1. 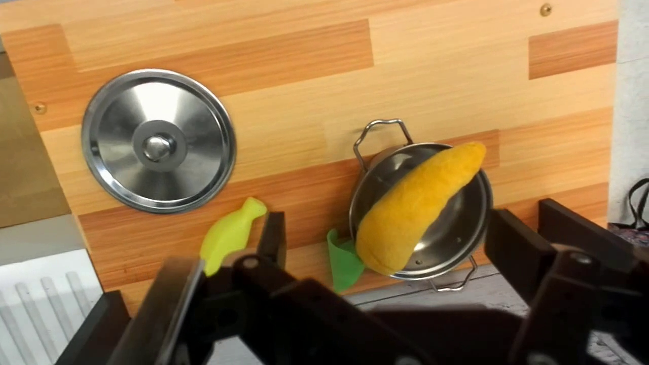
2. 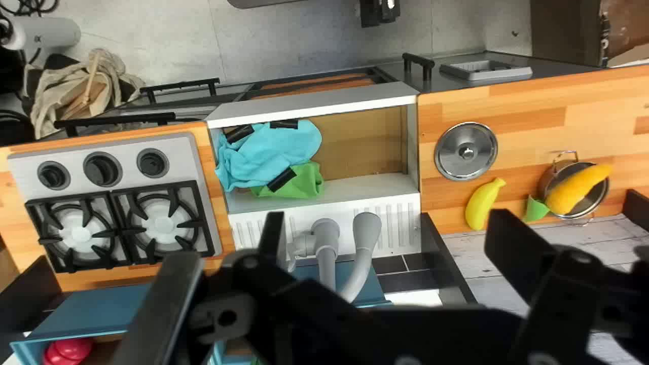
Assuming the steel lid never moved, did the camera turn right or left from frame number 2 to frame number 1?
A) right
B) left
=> A) right
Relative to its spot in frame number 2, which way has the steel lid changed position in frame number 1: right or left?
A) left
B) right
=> A) left
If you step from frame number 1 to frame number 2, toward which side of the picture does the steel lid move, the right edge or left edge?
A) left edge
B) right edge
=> B) right edge
